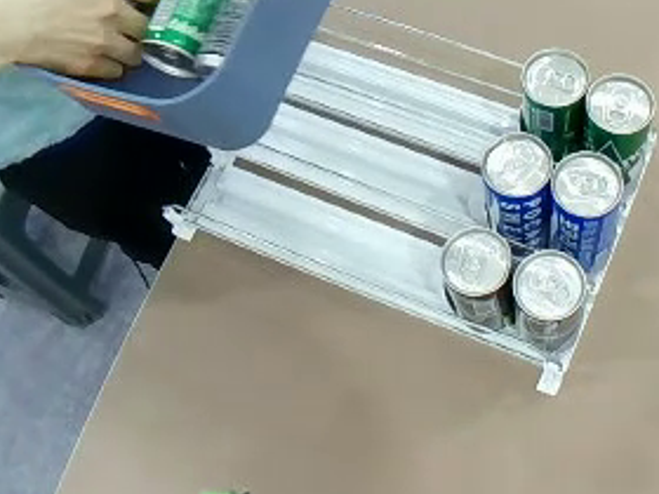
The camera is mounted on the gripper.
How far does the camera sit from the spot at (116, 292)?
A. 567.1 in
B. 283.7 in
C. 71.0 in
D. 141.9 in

C. 71.0 in

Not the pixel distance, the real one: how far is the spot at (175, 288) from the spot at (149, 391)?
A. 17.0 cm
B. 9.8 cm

B. 9.8 cm

